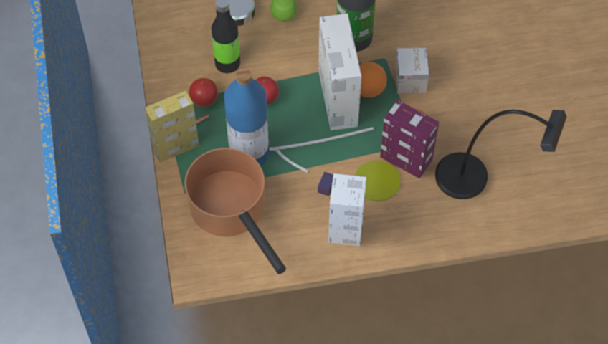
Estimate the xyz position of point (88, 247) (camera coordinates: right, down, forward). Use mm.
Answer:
(-476, 167, 2812)

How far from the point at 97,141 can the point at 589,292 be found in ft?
4.68

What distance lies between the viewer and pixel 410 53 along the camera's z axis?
9.519ft

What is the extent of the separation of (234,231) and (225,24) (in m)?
0.46

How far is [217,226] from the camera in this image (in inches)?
106.74

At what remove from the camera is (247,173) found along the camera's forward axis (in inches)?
110.69

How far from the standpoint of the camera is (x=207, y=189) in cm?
280.5

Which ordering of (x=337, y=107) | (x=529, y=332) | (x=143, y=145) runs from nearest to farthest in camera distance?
(x=337, y=107)
(x=529, y=332)
(x=143, y=145)

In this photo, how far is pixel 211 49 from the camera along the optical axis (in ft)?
9.84

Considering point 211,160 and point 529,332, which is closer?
point 211,160

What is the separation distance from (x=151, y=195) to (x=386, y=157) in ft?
3.12

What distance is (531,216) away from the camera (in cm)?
277.9

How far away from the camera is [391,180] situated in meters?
2.82

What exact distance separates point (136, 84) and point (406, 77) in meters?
1.13

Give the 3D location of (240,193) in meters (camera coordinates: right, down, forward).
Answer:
(-0.140, 0.048, 2.800)

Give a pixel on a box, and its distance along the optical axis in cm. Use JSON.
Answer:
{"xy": [411, 70], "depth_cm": 287.8}

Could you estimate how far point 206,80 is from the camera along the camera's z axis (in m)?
2.88

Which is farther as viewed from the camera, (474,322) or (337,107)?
(474,322)
